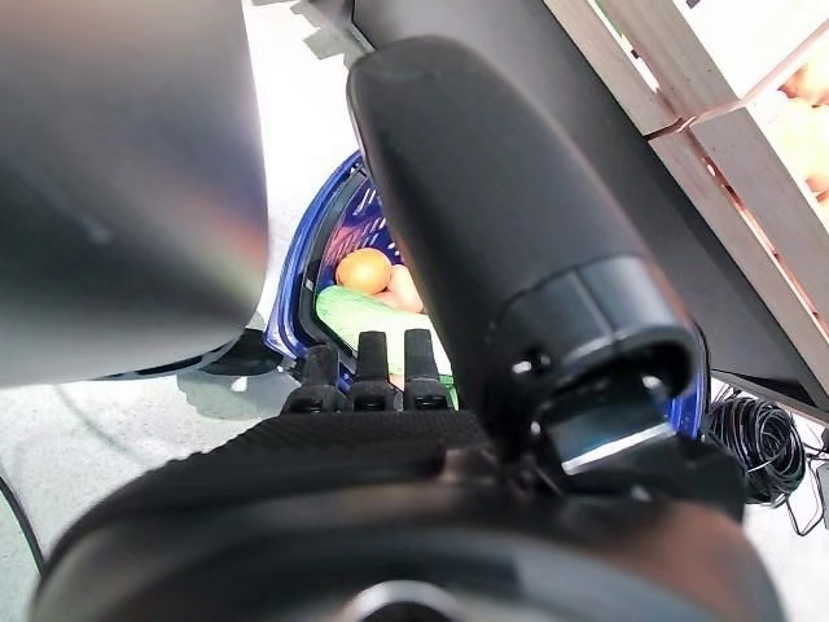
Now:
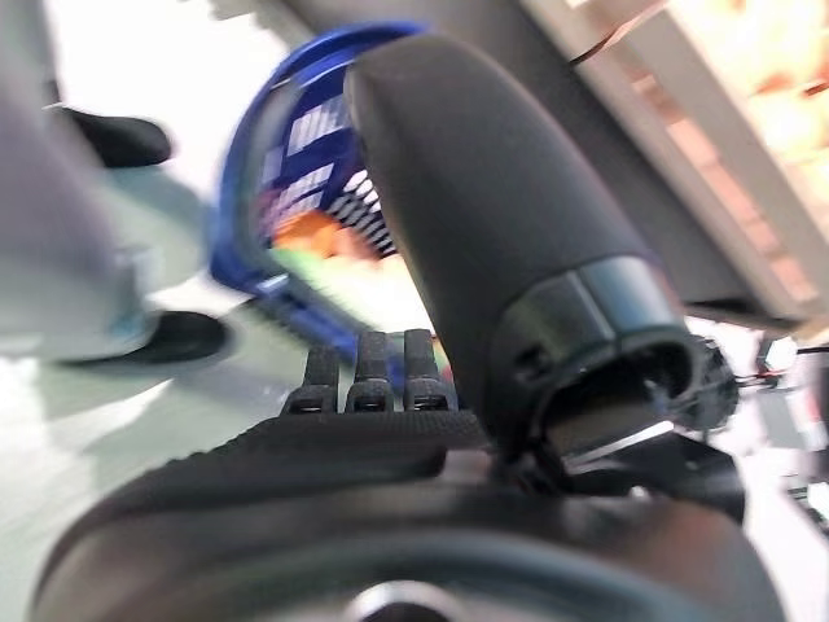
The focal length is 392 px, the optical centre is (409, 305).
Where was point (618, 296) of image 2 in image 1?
on the gripper
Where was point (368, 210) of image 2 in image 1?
hidden
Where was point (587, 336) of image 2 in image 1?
on the gripper
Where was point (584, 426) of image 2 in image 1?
on the gripper
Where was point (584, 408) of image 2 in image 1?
on the gripper
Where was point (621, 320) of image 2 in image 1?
on the gripper
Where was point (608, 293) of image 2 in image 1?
on the gripper
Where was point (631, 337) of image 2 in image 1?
on the gripper
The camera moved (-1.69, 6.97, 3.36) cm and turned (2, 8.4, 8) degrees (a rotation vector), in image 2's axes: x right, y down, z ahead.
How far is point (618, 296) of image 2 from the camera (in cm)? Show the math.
In image 1: it moves with the camera, so can't triangulate
Depth by eye ≈ 5.2 cm
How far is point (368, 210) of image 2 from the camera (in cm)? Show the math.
In image 1: hidden, so can't triangulate
Depth by eye ≈ 51.7 cm
